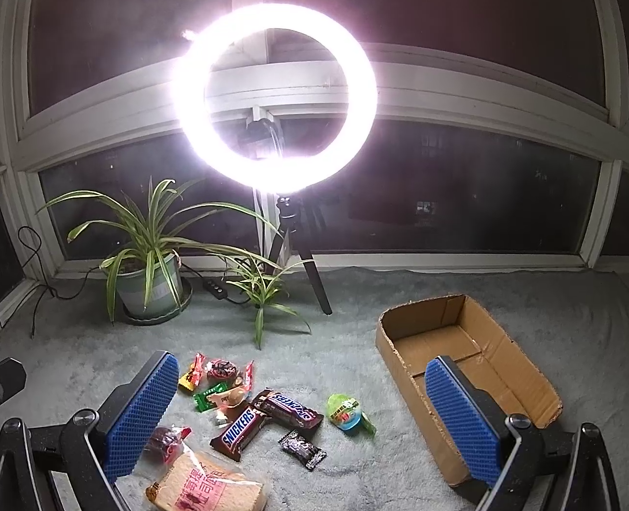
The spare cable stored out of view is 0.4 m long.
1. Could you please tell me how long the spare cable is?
0.4 m
2. camera to the green round sweet at pixel x=347, y=412 longer than camera to the spot at pixel x=150, y=274?
No.
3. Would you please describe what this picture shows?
Two blue gripper pads face a grey cloth surface with assorted wrapped sweets and chocolate bars, an open cardboard box, a leafy plant and a lit ring light in front of dark windows.
4. How far off is the bagged bread slice at pixel x=206, y=498 from whoever took this picture?
The depth is 0.20 m.
5. Determine the additional camera distance of the surface at x=258, y=109 over the dark packet at pixel x=302, y=449.
0.16 m more distance.
6. Along the viewing direction, how far away is the surface at x=447, y=473?
The depth is 0.24 m.
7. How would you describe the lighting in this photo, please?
Bright, overexposed ring light against dark windows
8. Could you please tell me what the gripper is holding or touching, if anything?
The gripper isn't holding anything between its blue pads.
